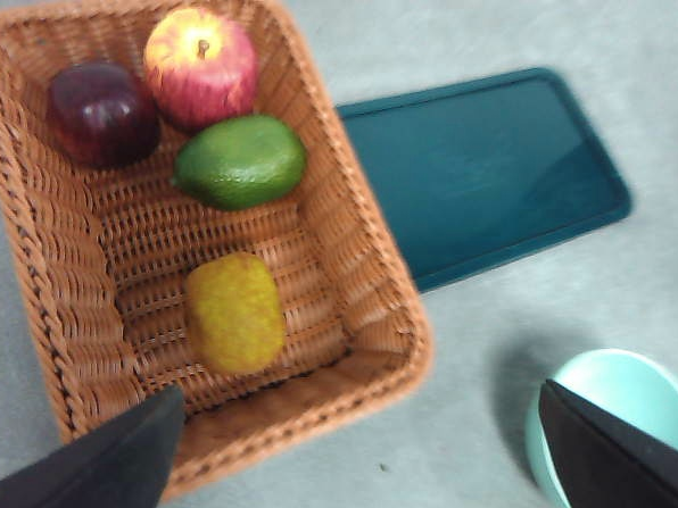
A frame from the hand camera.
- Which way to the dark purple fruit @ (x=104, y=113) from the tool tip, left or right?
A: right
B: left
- B
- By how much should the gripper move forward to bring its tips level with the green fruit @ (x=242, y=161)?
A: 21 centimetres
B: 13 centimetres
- A
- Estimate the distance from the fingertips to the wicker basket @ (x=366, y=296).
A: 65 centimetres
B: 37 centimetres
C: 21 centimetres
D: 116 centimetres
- C
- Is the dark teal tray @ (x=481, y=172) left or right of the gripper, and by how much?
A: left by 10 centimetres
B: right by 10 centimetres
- B
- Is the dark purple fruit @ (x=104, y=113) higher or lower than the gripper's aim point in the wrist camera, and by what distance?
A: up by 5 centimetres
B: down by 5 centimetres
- A
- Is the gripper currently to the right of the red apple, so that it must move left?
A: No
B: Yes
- B
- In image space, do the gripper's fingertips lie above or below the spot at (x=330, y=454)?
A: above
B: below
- A
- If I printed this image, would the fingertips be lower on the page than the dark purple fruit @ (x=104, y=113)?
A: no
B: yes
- B
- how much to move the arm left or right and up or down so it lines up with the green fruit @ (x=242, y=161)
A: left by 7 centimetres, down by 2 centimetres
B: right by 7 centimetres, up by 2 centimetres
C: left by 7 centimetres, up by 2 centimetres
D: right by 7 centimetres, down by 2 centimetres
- C
